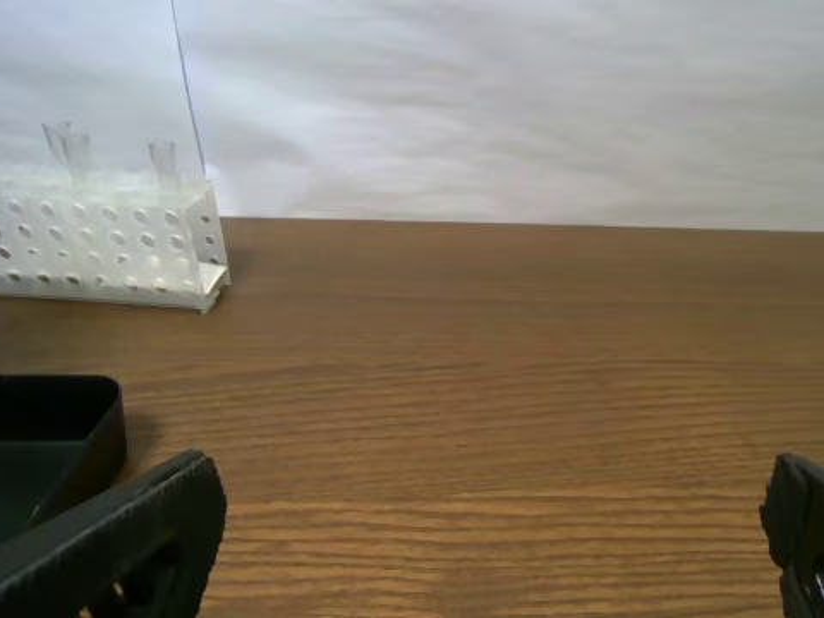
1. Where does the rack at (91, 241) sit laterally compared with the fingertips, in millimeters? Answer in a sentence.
The lateral move that lines the hand up with the rack at (91, 241) is 319 mm to the left.
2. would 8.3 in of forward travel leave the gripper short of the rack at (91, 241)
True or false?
True
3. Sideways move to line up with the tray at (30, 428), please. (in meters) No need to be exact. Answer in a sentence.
The off-center distance of the tray at (30, 428) from the gripper centerline is 0.27 m to the left.
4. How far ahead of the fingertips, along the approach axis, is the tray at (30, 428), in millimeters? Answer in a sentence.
The approach depth from the fingertips to the tray at (30, 428) is about 138 mm.
